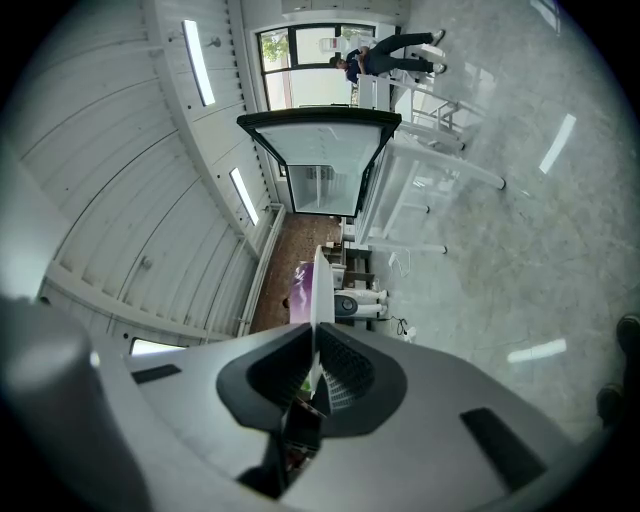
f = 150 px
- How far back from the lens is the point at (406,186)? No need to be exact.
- Close to 0.8 m.
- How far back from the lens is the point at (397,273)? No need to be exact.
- Close to 2.0 m.
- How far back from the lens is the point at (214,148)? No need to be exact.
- Close to 1.9 m.
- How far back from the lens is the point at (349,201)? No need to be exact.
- Close to 1.1 m.
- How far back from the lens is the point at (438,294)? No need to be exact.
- Close to 1.1 m.
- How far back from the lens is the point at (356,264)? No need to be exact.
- Close to 3.6 m.
